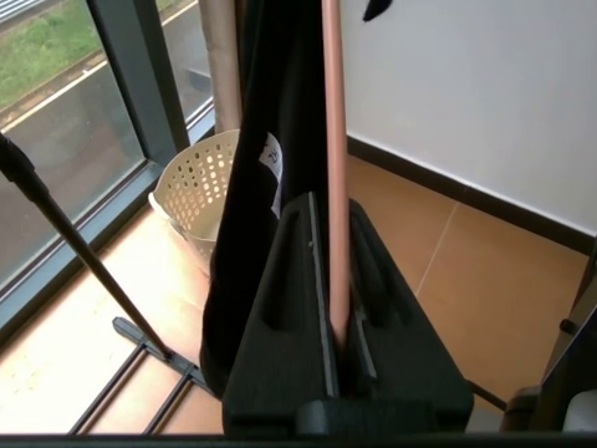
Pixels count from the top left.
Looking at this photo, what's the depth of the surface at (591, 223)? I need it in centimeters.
Estimated at 126.0 cm.
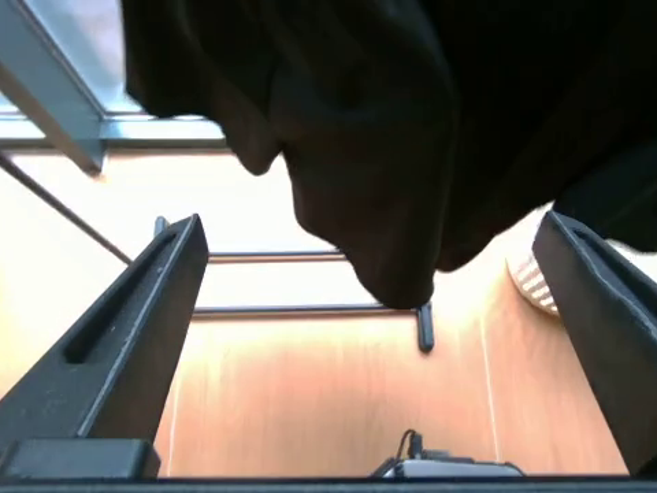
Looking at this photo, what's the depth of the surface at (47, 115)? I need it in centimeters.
Estimated at 113.2 cm.
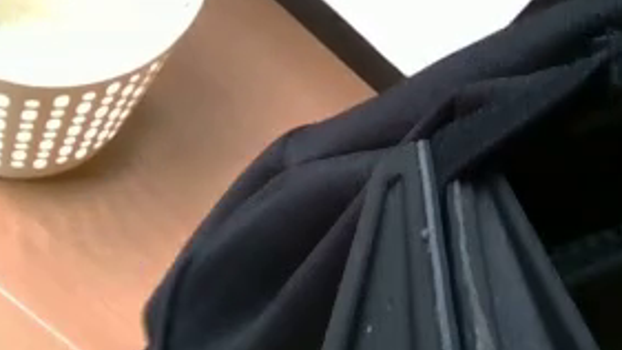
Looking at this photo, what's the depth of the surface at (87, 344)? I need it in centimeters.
Estimated at 104.7 cm.
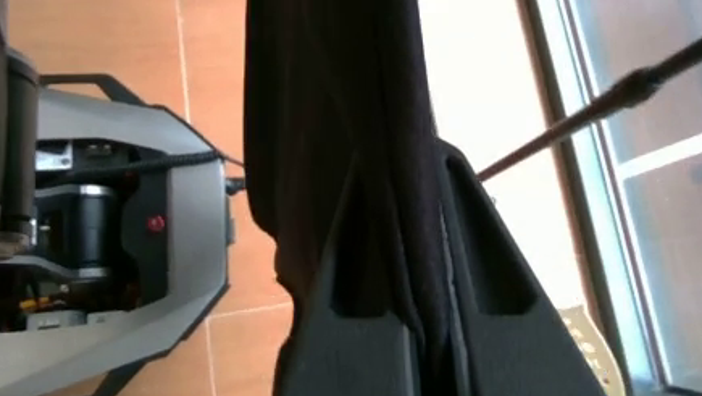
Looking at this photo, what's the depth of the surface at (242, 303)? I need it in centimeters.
Estimated at 116.4 cm.
